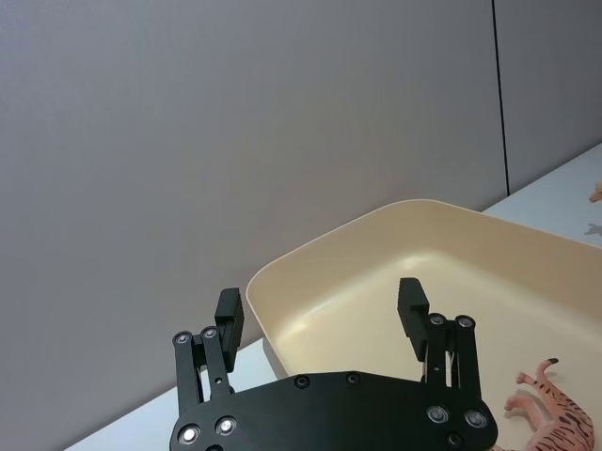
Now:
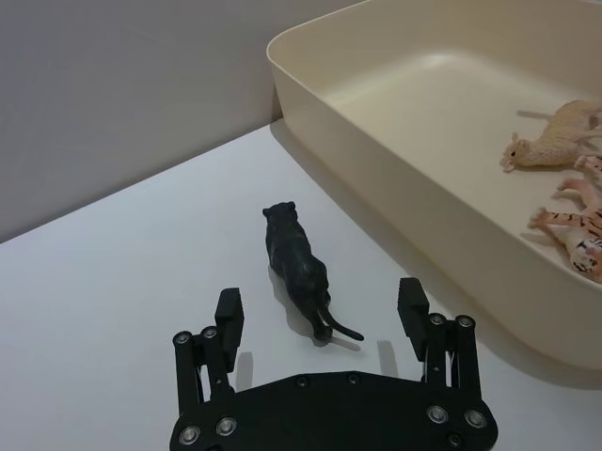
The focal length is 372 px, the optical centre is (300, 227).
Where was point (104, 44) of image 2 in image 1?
[89, 308]
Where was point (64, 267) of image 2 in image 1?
out of view
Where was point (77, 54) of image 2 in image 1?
[67, 319]
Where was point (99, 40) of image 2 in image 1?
[84, 306]
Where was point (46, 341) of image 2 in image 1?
out of view
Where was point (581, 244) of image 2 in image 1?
out of view
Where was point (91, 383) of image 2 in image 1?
out of view
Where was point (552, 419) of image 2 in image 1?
out of view
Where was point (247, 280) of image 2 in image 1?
out of view
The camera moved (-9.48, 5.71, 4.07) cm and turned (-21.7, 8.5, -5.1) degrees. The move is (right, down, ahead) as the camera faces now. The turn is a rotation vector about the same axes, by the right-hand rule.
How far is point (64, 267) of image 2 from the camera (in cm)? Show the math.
Same point in image 1: out of view, so can't triangulate
Estimated depth ≈ 26.6 cm
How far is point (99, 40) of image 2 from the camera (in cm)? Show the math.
Same point in image 1: (84, 306)
Lens distortion: small
With the camera's turn undone = (84, 306) rotated by (21.7, -8.5, 5.1) degrees = (1, 140)
Parallax in y = 140 - 40 = 100 px
Pixels from centre = 140 - 227 = -87 px
Depth = (focal length * move down - pixels from centre * move ahead) / parallax = (372 * 5.71 - (-87) * 4.07) / 100 = (2124.12 - (-354.09)) / 100 = 2478.21 / 100 = 24.8 cm
